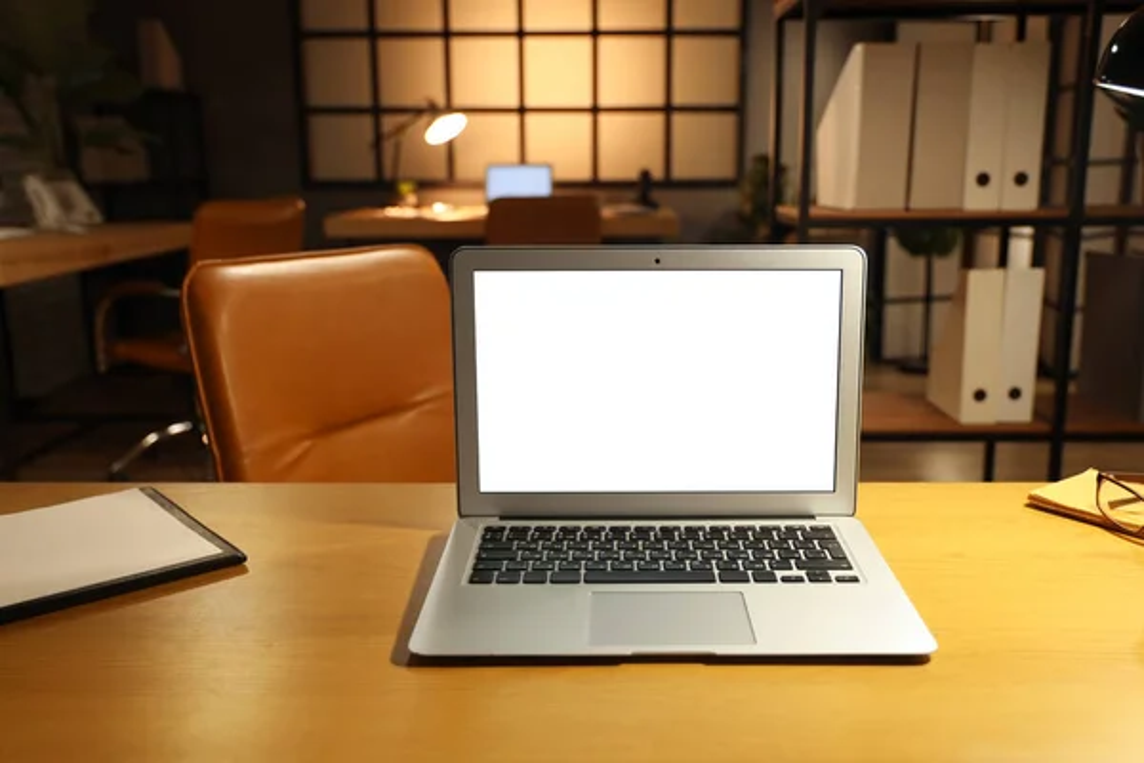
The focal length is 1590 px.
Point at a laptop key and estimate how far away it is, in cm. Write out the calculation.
Position in the image: (651, 577)
Edges: (584, 578), (714, 577)
Apparent size = sqrt((714 - 584)^2 + (578 - 577)^2) = 130 px
Physical size ≈ 8.6 cm
Distance = focal length * physical size / apparent size = 1590 * 8.6 / 130 = 105.2 cm
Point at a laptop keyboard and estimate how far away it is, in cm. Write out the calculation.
Position in the image: (656, 554)
Edges: (477, 554), (843, 554)
Apparent size = 843 - 477 = 366 px
Physical size ≈ 25.0 cm
Distance = focal length * physical size / apparent size = 1590 * 25.0 / 366 = 108.6 cm
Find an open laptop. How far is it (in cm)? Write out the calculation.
Position in the image: (662, 460)
Edges: (456, 391), (933, 639)
Apparent size = sqrt((933 - 456)^2 + (639 - 391)^2) = 538 px
Physical size ≈ 38.1 cm
Distance = focal length * physical size / apparent size = 1590 * 38.1 / 538 = 112.6 cm
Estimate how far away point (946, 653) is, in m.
0.998
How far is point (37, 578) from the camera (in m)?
1.073
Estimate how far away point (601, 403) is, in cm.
113.8
